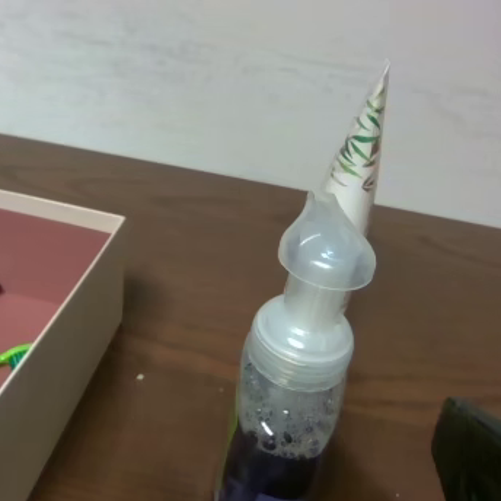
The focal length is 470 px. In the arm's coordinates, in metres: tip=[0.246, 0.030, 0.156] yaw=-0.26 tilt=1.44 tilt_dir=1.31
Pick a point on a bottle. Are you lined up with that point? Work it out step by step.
Bottle: at (299, 341)
Where the gripper would land if it went straight down: below the image
Gap right in the image ≈ 0.038 m
Gap up in the image ≈ 0.068 m
Image right, in the arm's axes = (cos(yaw), sin(yaw)) = (cos(-0.26), sin(-0.26)) = (0.966, -0.257)
Image up, in the arm's axes = (-sin(yaw), cos(yaw)) = (0.257, 0.966)
Move = gap right * image right + gap up * image up = 0.038 * (0.966, -0.257) + 0.068 * (0.257, 0.966) = (0.054, 0.056) m
Goal = tip + move = (0.246, 0.030) + (0.054, 0.056) = (0.300, 0.086) m
Distance to move = sqrt(0.054^2 + 0.056^2) = 0.078 m
Lined up (within 0.02 m)? 0.078 >= 0.02, so no
